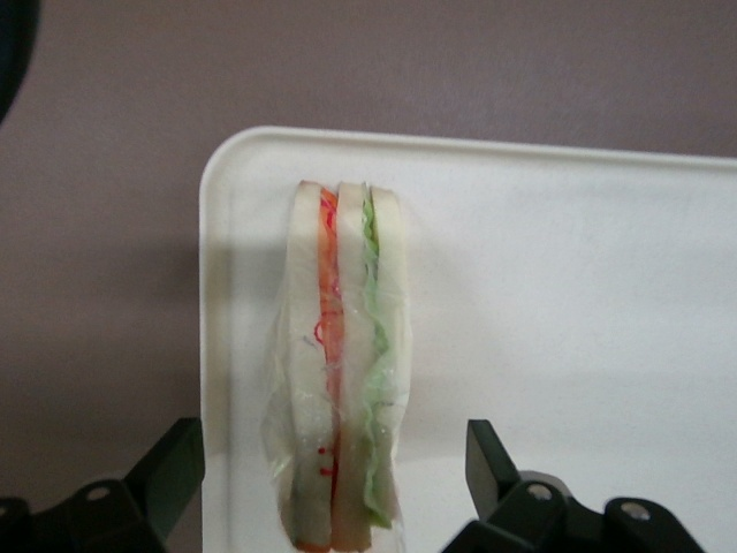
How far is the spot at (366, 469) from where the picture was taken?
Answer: 6.3 in
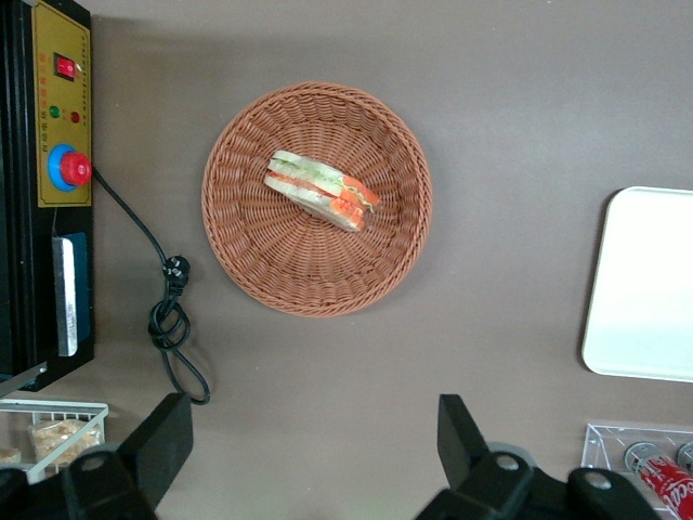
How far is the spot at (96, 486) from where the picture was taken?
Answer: 3.8 in
